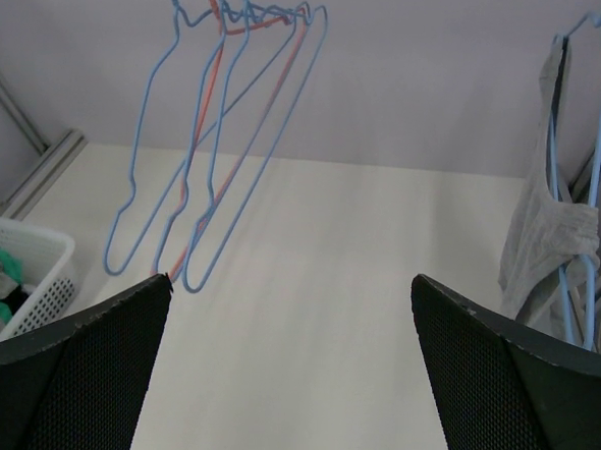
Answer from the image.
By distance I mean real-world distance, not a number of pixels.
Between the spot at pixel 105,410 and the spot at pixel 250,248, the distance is 61.2 centimeters.
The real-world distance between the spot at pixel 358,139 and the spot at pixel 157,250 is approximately 43.3 centimeters.
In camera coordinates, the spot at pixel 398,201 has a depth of 74.9 centimeters.
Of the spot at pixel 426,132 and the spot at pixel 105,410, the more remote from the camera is the spot at pixel 426,132.
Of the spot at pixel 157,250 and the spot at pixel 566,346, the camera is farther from the spot at pixel 157,250.
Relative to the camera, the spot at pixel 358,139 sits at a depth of 78.0 centimeters.
